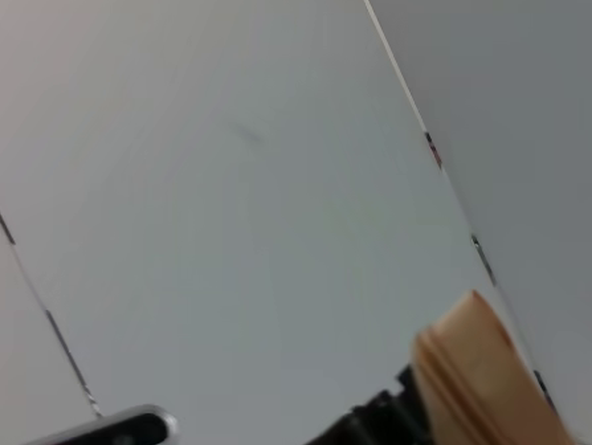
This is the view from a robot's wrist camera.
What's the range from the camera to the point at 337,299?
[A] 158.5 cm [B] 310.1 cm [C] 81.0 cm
C

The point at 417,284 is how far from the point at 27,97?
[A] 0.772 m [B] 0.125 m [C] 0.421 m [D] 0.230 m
C

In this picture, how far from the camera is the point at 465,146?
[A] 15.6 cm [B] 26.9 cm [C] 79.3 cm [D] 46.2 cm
C

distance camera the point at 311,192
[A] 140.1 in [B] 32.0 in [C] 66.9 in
B

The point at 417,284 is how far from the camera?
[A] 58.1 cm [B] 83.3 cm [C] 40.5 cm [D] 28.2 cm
B

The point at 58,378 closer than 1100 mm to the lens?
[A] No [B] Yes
B

